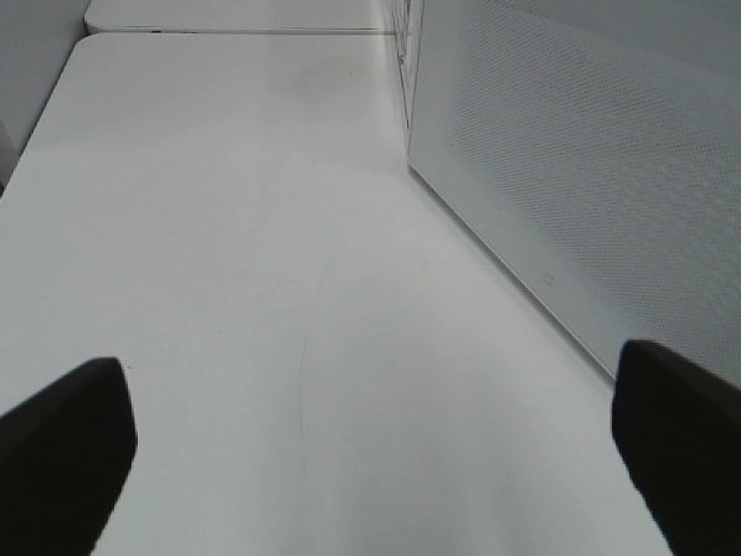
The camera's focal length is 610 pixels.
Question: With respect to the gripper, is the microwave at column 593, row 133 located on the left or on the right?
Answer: right

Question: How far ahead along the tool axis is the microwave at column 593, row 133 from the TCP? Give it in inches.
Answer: ~9.9 inches

